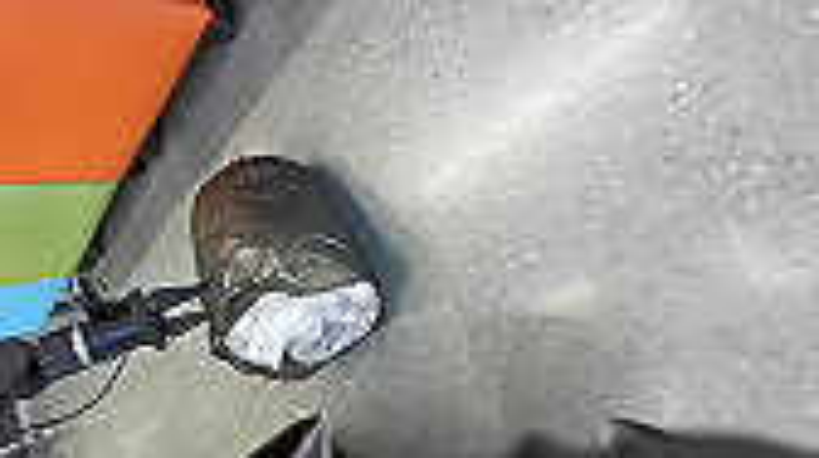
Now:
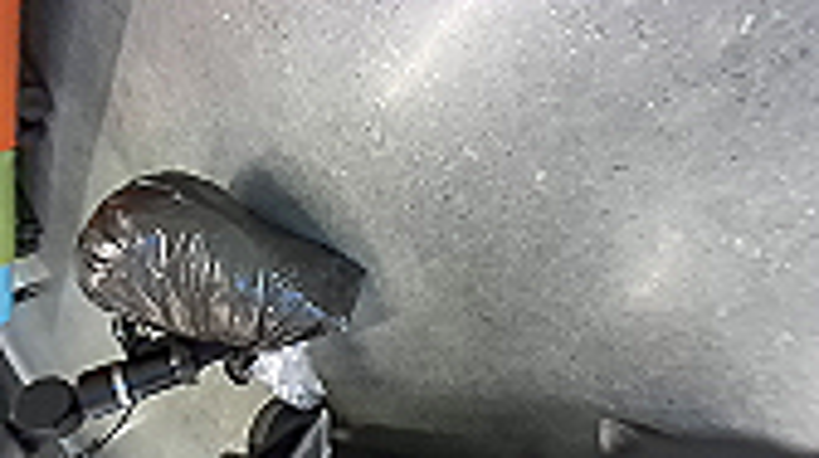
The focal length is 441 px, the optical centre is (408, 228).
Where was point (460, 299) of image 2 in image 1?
[499, 378]
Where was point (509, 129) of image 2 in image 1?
[565, 243]
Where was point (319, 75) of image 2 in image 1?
[414, 174]
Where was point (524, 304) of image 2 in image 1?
[556, 390]
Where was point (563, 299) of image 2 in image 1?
[592, 391]
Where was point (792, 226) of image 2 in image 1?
[783, 356]
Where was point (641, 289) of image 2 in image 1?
[659, 390]
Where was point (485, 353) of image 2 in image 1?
[514, 432]
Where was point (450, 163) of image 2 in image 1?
[512, 261]
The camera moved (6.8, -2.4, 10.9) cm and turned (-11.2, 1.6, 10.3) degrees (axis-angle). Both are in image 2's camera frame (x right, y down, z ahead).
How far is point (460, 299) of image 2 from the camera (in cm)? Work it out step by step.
Match in image 1: (499, 378)
Lens distortion: small
With the camera's turn undone = (499, 378) rotated by (11.2, -1.6, -10.3) degrees = (499, 270)
Shift in x = 499 - 460 = 39 px
Pixels from centre = 499 - 408 = 91 px
Depth = (focal length * move right - pixels from centre * move ahead) / shift = (441 * 6.8 - 91 * 10.9) / 39 = (2998.8 - 991.9) / 39 = 2006.9 / 39 = 51.5 cm
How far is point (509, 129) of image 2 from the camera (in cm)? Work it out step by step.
Match in image 1: (565, 243)
Lens distortion: small
With the camera's turn undone = (565, 243) rotated by (11.2, -1.6, -10.3) degrees = (546, 129)
Shift in x = 546 - 509 = 37 px
Pixels from centre = 546 - 408 = 138 px
Depth = (focal length * move right - pixels from centre * move ahead) / shift = (441 * 6.8 - 138 * 10.9) / 37 = (2998.8 - 1504.2) / 37 = 1494.6 / 37 = 40.4 cm
